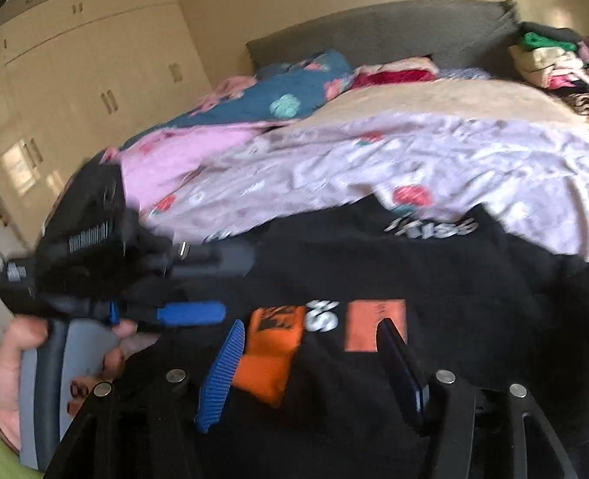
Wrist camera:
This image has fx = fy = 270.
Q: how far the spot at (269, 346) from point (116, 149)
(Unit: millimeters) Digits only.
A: 973
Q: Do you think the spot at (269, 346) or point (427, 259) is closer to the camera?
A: spot at (269, 346)
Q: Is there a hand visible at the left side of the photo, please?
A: Yes, there is.
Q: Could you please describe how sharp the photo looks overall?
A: Somewhat soft and blurry.
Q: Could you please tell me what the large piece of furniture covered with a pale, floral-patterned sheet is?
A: It is a bed.
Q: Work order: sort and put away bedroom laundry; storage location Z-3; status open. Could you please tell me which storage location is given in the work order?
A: Z-3
